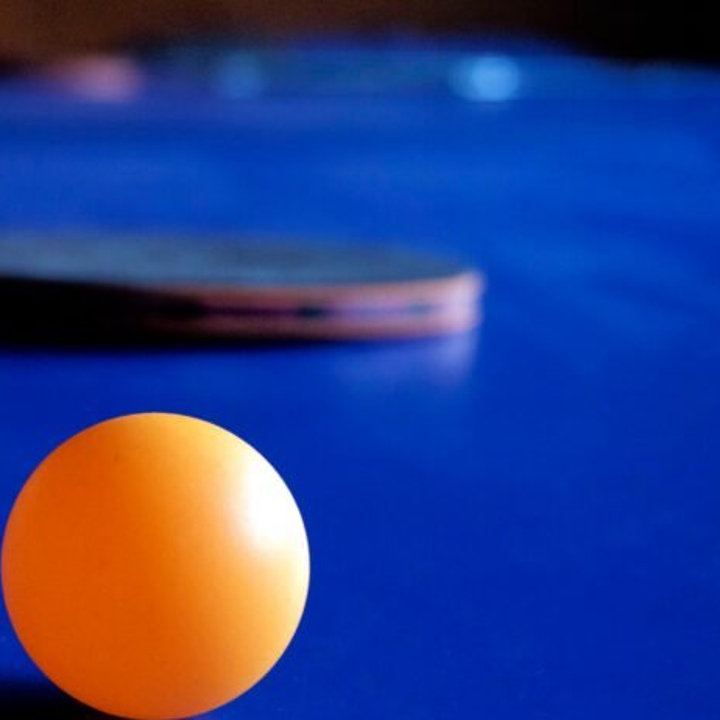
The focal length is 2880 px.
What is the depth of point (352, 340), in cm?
69.3
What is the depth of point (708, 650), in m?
0.472
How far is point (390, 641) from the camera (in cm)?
47.4
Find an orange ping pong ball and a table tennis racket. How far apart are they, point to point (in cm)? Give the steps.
Orange ping pong ball: at (153, 568), depth ≈ 42.8 cm
Table tennis racket: at (61, 278), depth ≈ 68.6 cm
Offset in the image plane ≈ 6.6 cm
Depth offset = 68.6 − 42.8 = 25.8 cm
Total distance = √(offset in the image plane² + depth offset²) = √(6.6² + 25.8²) = 26.6 cm
